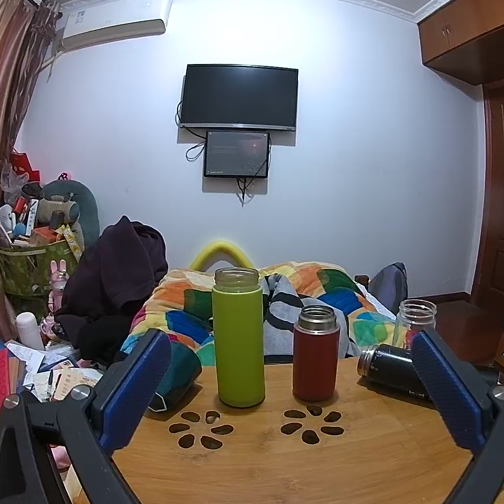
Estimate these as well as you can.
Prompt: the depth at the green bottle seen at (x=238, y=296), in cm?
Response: around 31.8cm

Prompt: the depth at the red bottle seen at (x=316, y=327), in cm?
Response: around 34.8cm

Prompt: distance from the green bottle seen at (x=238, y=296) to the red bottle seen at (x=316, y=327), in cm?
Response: around 10.5cm

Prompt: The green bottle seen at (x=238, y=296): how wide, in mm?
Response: around 59mm

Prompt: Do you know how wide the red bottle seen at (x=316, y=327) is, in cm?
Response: around 5.8cm

